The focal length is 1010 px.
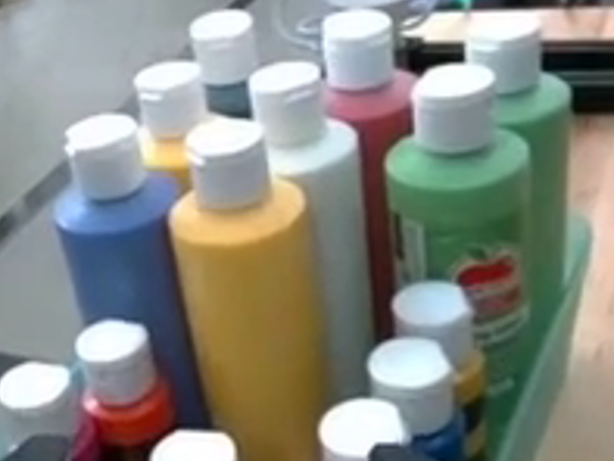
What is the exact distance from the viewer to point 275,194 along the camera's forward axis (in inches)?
14.40

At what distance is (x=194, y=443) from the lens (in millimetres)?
311

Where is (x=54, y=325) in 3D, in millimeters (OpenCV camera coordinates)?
(-551, 205, 2139)

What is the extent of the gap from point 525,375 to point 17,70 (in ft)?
11.093

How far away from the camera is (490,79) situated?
366 mm

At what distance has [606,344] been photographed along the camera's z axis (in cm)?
49.5

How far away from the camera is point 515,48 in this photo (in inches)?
15.63

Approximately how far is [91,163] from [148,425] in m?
0.099

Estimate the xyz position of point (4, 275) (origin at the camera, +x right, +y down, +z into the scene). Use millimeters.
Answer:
(-724, 105, 2340)

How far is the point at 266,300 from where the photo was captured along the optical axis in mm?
363

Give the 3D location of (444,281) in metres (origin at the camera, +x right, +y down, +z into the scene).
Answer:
(0.048, 0.019, 0.379)

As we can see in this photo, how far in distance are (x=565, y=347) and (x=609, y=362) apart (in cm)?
4.1

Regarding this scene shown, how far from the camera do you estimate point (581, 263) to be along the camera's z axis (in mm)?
445

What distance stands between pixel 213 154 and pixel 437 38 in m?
0.518

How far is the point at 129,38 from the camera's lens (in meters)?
3.643

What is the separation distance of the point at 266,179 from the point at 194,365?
0.281 ft

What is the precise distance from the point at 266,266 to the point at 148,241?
4.6 centimetres

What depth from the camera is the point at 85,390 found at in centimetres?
37.6
